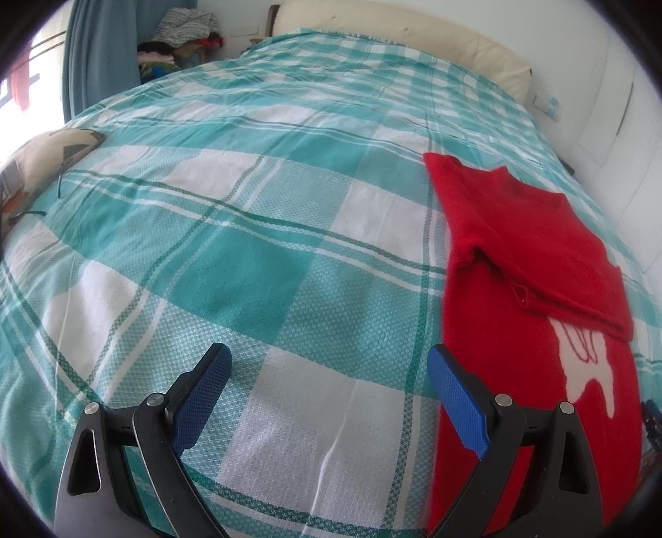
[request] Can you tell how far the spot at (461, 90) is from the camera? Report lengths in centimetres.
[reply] approximately 87.9 centimetres
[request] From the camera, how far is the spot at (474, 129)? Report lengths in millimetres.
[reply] approximately 537 millimetres
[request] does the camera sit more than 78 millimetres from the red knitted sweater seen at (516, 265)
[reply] yep
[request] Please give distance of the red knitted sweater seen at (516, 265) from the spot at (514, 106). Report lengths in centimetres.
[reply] approximately 146.9 centimetres
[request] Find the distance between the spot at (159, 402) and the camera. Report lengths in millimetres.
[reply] approximately 64 millimetres
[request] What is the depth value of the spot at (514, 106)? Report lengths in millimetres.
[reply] approximately 898 millimetres
